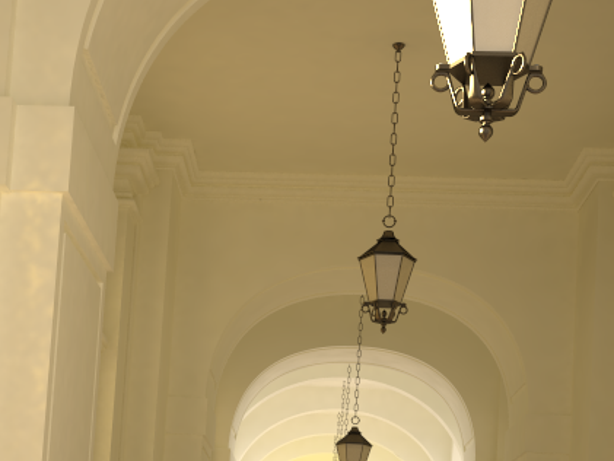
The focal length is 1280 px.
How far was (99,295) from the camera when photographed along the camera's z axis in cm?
735

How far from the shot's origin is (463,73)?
4739 mm

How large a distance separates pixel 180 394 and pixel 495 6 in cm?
1041

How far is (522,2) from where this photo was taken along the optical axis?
462cm

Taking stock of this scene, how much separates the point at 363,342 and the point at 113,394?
7.10 metres

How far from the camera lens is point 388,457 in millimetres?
35354

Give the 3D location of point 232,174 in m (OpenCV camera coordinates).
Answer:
(-0.86, -0.63, 15.03)

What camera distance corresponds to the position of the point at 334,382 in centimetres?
2765

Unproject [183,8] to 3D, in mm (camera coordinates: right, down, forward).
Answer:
(-747, -1288, 7916)

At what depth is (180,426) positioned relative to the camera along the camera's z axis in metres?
14.4

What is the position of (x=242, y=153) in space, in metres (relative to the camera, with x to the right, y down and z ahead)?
(-0.72, -0.82, 14.48)

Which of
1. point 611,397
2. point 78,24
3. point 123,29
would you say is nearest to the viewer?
point 78,24

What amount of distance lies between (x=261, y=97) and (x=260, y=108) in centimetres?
29

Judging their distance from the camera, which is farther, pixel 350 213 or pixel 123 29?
pixel 350 213

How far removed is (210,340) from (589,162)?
4.44 metres

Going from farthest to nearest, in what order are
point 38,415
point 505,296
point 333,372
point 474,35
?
point 333,372
point 505,296
point 38,415
point 474,35

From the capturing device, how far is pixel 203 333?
14705mm

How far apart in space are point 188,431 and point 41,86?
8481mm

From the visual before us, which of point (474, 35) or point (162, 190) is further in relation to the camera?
point (162, 190)

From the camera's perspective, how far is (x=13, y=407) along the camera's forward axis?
19.4ft

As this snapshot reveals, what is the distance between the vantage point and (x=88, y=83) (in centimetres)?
677

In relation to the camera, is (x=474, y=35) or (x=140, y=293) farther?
(x=140, y=293)

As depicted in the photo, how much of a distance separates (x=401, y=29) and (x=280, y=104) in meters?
1.95
